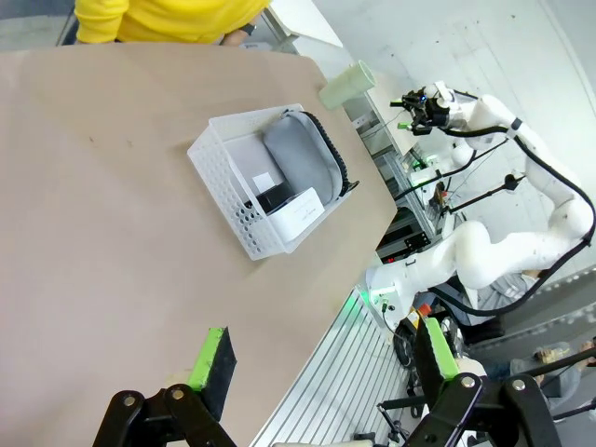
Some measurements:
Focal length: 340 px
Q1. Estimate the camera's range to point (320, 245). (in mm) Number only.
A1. 656

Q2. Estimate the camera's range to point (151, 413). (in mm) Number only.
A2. 85

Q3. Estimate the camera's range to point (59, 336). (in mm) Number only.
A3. 254

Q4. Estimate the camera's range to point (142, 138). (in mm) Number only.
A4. 417

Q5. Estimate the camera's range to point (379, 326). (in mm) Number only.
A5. 1007

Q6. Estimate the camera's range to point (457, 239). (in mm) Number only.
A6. 875

